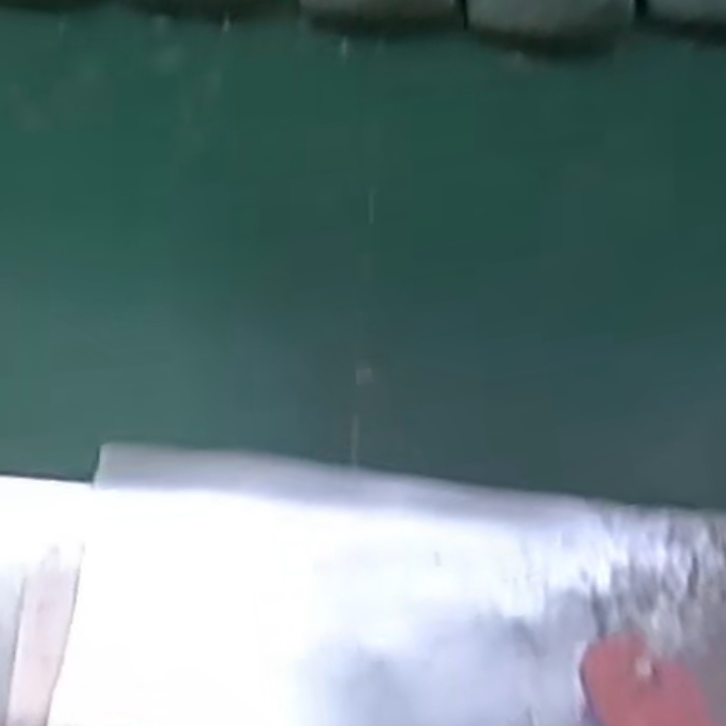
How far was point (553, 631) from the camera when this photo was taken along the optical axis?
1.682 feet

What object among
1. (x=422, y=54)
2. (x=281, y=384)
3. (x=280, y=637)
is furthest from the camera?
(x=422, y=54)

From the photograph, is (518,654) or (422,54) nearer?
(518,654)

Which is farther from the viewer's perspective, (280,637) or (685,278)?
(685,278)

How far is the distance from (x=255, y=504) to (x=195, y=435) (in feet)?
0.212

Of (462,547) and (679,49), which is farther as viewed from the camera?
(679,49)

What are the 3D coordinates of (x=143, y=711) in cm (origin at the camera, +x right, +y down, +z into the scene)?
(-9.2, 14.6, 49.1)

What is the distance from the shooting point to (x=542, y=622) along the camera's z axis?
1.683 ft

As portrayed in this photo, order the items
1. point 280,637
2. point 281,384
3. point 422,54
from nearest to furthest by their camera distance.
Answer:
1. point 280,637
2. point 281,384
3. point 422,54

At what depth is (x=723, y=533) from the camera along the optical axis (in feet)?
1.747

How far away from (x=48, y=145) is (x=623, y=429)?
1.110 ft

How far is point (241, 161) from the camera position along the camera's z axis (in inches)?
24.08

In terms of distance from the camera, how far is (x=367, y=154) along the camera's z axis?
0.610 metres

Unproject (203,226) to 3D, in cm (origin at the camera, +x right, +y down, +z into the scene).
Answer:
(-8.4, -7.2, 60.3)

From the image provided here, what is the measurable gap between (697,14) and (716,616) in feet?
1.003

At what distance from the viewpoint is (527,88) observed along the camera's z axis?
2.094 ft

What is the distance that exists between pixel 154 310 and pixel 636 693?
11.15 inches

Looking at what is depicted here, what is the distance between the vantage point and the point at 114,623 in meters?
0.496

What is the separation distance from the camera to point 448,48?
0.631m

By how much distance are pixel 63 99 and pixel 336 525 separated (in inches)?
11.02

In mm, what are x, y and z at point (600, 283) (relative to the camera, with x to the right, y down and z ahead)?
(126, -44, 643)

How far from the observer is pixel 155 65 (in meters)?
0.624

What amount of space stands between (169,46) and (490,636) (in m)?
0.351
